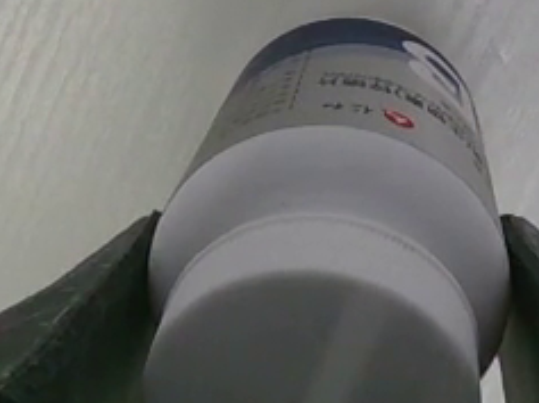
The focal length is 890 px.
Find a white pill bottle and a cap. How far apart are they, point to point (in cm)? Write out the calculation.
White pill bottle: pixel (328, 260), depth ≈ 9.4 cm
Cap: pixel (314, 351), depth ≈ 9.5 cm
Offset across the image ≈ 1.0 cm
Depth offset = 9.5 - 9.4 = 0.1 cm
Straight-line distance = √(offset across the image² + depth offset²) = √(1.0² + 0.1²) = 1.0 cm
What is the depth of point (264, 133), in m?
0.12
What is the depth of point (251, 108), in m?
0.13
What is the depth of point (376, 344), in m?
0.10
